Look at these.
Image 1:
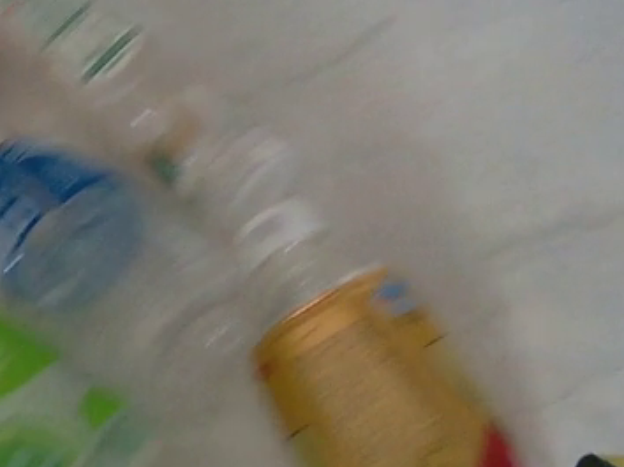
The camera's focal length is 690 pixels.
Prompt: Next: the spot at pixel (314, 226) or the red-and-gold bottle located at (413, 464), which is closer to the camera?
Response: The red-and-gold bottle located at (413, 464).

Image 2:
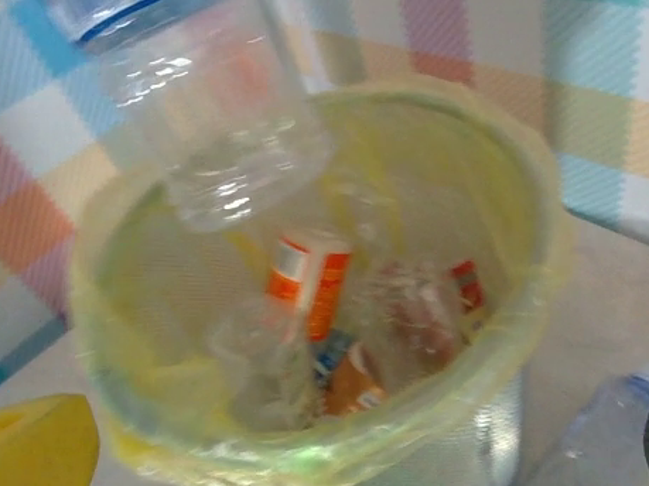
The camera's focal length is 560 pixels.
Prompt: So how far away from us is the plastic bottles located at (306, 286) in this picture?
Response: Roughly 16.7 in.

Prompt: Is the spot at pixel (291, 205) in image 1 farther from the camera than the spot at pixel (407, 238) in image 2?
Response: No.

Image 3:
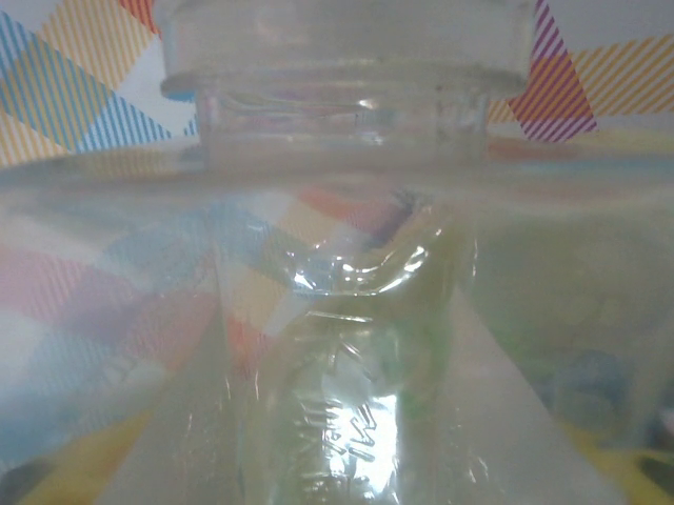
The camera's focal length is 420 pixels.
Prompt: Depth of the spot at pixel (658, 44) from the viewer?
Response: Roughly 13.3 in.

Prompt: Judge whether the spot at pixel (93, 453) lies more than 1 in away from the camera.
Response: Yes.

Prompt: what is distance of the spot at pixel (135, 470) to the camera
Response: Roughly 2.4 in.

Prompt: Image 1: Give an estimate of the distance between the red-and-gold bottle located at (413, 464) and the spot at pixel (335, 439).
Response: Roughly 0.9 in.

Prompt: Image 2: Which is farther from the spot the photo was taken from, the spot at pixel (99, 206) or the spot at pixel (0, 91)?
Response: The spot at pixel (0, 91).

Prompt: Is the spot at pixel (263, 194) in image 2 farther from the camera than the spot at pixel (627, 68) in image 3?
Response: No.

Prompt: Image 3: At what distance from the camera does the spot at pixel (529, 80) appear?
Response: Roughly 17.3 in.

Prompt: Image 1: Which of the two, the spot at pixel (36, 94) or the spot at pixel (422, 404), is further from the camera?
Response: The spot at pixel (36, 94).

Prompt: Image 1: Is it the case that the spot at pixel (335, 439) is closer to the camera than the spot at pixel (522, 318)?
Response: Yes.

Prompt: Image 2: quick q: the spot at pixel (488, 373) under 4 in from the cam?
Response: No.

